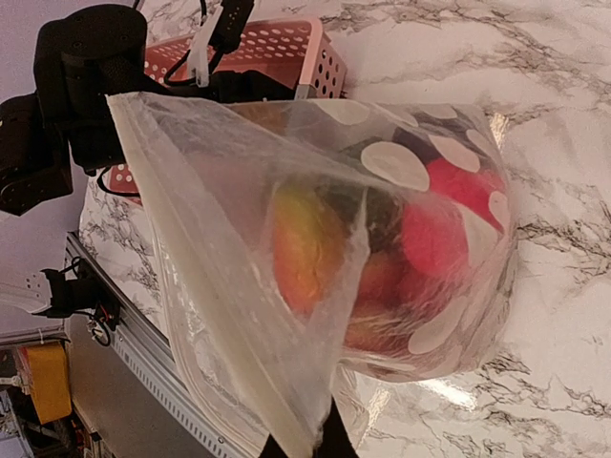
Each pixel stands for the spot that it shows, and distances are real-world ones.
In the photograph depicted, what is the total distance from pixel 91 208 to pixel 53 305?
0.229 m

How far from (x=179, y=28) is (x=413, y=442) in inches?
26.00

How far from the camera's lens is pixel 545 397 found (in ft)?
0.672

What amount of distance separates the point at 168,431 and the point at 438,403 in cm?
46.0

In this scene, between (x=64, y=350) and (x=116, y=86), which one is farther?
(x=64, y=350)

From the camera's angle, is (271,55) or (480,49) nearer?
(480,49)

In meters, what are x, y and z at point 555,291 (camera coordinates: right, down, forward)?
(0.211, 0.053, 0.210)

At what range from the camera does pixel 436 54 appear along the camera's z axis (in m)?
0.260

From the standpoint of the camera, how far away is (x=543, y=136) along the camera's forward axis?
21.4 cm

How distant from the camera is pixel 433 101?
26.5 centimetres

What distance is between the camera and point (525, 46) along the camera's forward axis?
0.706ft

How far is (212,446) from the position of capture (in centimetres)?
41.1

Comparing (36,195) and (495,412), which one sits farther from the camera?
(495,412)

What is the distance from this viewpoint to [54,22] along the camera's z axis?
0.435 feet

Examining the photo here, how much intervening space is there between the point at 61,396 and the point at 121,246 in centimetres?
63.5

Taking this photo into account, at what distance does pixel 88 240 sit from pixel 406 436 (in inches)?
26.85

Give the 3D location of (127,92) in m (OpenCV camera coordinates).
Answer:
(-0.102, -0.081, 0.169)

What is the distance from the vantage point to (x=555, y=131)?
0.208 m

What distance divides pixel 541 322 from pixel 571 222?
86 millimetres

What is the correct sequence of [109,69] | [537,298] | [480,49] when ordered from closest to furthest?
[109,69], [537,298], [480,49]

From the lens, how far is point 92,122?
7.21 inches

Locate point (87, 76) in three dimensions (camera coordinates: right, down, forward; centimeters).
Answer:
(-11.8, -8.4, 14.6)

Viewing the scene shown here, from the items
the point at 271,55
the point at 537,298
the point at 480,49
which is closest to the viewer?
the point at 537,298
